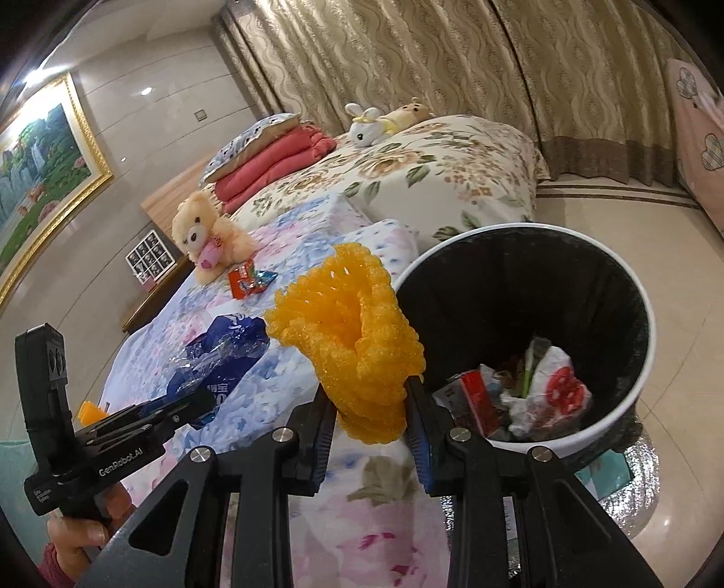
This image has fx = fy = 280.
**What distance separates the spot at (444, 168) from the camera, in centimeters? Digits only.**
54.0

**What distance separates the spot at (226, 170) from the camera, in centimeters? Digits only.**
108.7

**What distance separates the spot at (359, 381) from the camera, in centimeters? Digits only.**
9.8

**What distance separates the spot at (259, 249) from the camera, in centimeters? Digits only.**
59.1

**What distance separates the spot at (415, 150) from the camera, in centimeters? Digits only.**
62.5

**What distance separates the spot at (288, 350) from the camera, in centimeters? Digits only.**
28.2

